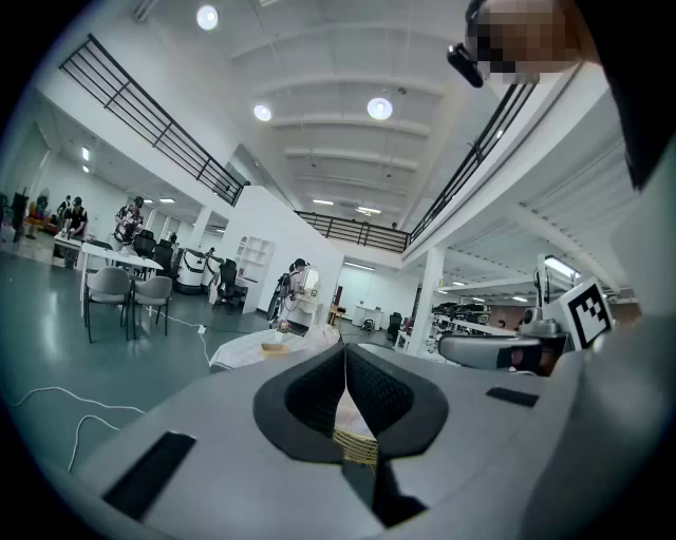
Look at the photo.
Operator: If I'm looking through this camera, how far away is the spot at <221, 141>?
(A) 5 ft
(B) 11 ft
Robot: (B)
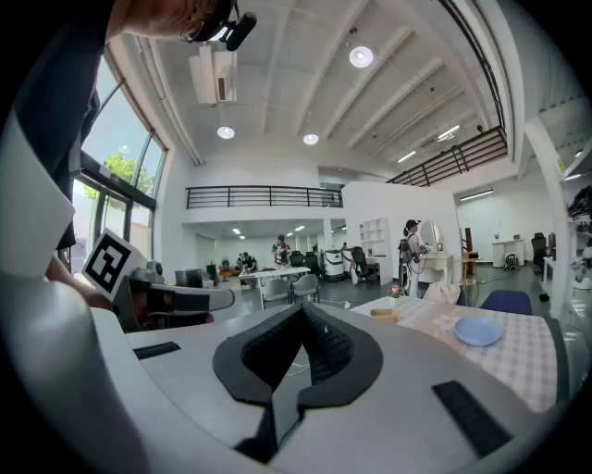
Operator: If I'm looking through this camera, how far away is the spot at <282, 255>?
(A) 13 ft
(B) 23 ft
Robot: (A)
